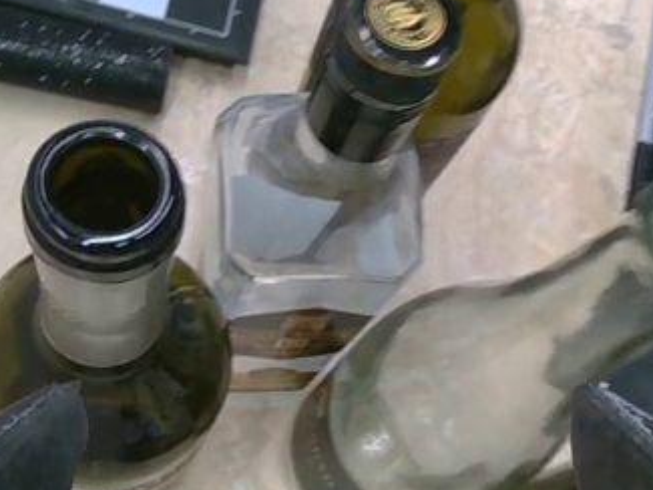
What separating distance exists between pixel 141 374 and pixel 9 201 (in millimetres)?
264

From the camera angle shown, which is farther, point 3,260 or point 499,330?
point 3,260

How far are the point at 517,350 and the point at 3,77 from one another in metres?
0.330

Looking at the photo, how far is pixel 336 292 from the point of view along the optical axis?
10.89 inches

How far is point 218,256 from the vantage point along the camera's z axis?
10.81 inches

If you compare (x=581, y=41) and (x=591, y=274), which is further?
(x=581, y=41)

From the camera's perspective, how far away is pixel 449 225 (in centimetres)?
50.7

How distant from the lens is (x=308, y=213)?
0.844ft

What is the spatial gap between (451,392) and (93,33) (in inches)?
11.87

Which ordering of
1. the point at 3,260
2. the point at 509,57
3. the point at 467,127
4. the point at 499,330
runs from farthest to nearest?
the point at 3,260 → the point at 467,127 → the point at 509,57 → the point at 499,330

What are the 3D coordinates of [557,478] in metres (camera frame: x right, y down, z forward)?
(0.081, 0.082, 0.296)

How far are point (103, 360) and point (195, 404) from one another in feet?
0.149

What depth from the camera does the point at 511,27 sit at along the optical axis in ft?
1.013

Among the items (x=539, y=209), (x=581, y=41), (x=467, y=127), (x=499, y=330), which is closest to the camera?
(x=499, y=330)

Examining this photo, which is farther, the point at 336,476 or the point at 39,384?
the point at 336,476

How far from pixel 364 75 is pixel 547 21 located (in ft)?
1.399

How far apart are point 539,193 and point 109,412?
14.50 inches

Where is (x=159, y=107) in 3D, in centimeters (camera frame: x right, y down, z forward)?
(-8.9, -7.3, 47.1)

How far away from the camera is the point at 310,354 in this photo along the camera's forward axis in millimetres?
345

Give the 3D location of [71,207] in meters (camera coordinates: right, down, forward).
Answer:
(-0.046, -0.007, 0.158)

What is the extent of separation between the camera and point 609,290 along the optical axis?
0.196 metres

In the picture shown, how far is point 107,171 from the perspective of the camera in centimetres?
15.9

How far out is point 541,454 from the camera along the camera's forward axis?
277 mm
